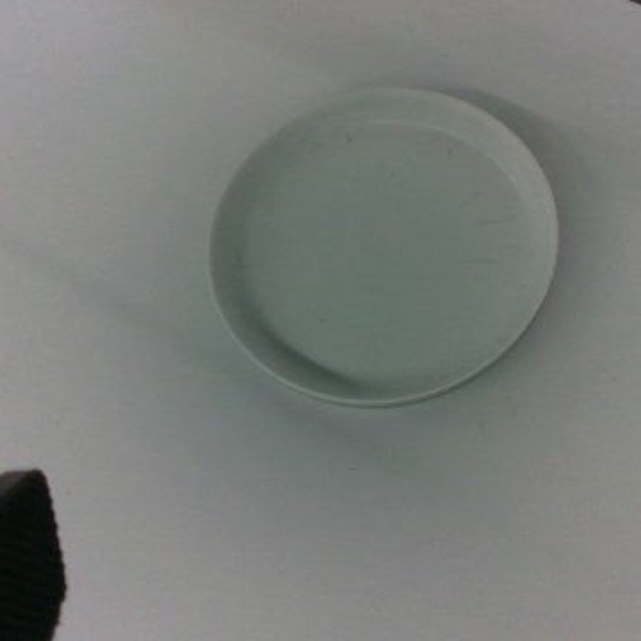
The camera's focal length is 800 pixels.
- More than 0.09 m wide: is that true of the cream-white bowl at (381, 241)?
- Yep.
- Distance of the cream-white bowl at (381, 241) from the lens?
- 44.3 cm.
